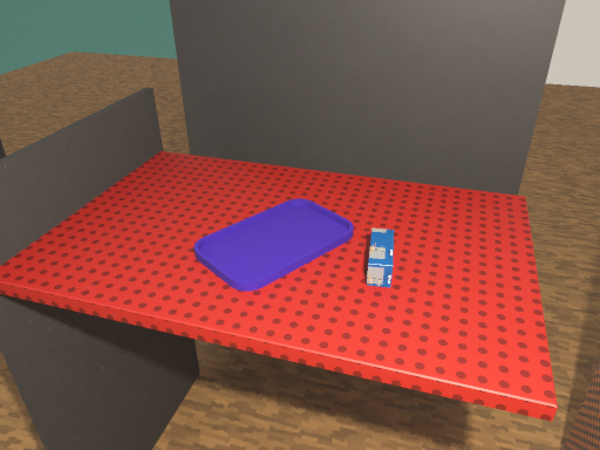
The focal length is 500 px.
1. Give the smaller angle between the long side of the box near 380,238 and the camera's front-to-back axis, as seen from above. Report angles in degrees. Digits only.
10
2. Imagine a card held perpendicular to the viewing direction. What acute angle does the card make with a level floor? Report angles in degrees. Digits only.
59
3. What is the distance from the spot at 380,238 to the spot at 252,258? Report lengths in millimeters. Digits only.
221
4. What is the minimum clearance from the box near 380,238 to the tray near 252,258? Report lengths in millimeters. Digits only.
45
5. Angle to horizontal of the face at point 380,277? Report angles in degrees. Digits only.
90
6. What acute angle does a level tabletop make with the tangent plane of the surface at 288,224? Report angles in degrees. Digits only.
0
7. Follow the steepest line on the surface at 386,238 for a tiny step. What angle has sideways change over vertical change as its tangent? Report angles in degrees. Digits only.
90
